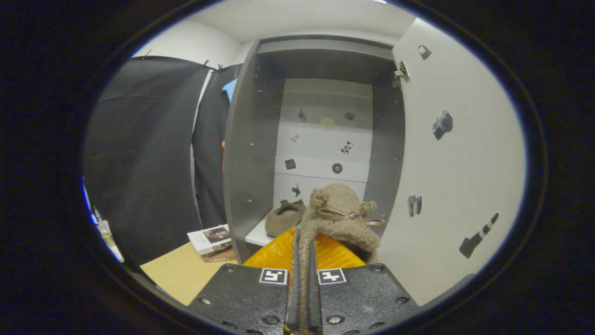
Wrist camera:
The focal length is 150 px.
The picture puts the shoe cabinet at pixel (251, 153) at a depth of 14.3 in.
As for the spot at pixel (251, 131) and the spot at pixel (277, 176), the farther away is the spot at pixel (277, 176).
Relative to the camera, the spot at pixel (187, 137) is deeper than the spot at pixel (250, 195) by 18.0 in.
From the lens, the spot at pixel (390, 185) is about 12.8 in away.
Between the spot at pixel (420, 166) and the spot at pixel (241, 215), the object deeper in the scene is the spot at pixel (241, 215).
